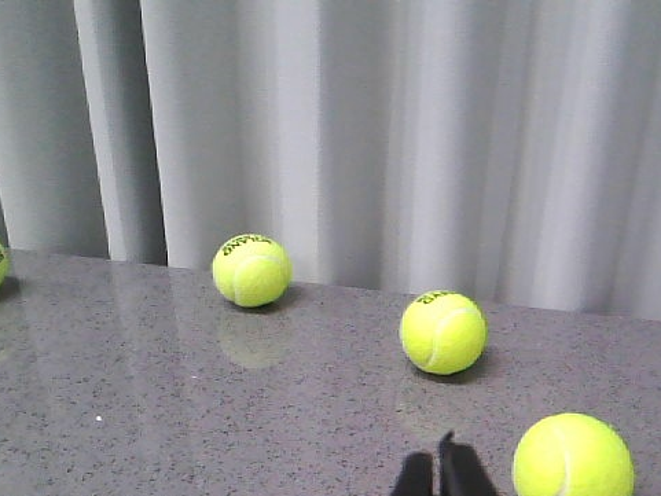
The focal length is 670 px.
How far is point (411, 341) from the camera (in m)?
0.514
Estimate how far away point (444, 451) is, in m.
0.114
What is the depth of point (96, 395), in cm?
47.8
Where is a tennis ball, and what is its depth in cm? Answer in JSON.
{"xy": [572, 460], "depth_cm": 35.6}
